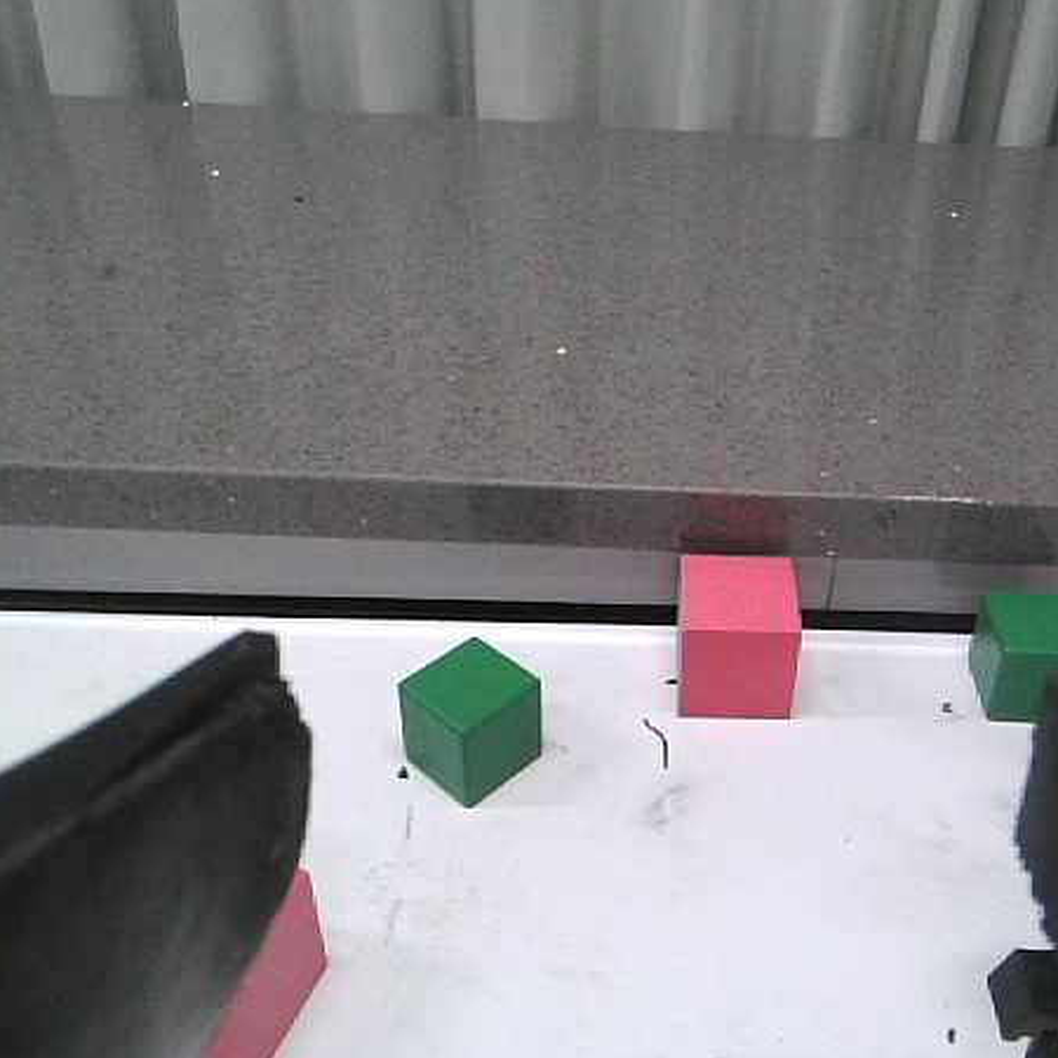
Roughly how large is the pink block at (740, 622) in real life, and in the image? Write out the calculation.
Physical size ≈ 8.1 cm
Endpoints: (740, 558), (740, 715)
Size in pixels = 715 − 558 = 157 px
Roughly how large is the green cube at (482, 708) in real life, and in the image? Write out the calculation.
Physical size ≈ 7.2 cm
Endpoints: (411, 762), (530, 673)
Size in pixels = √((530 − 411)² + (762 − 673)²) = 149 px
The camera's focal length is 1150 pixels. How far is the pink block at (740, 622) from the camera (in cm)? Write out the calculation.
Depth = focal length × physical size ÷ size in pixels = 1150 × 8.1 ÷ 157 = 59.3 cm
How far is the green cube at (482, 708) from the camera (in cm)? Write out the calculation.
Depth = focal length × physical size ÷ size in pixels = 1150 × 7.2 ÷ 149 = 55.6 cm
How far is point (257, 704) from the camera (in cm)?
8.9
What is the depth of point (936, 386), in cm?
71.1
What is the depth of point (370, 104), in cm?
112.1
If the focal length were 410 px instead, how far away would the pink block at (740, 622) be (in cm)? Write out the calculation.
Depth = focal length × physical size ÷ size in pixels = 410 × 8.1 ÷ 157 = 21.2 cm
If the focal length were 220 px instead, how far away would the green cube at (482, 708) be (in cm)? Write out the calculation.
Depth = focal length × physical size ÷ size in pixels = 220 × 7.2 ÷ 149 = 10.6 cm
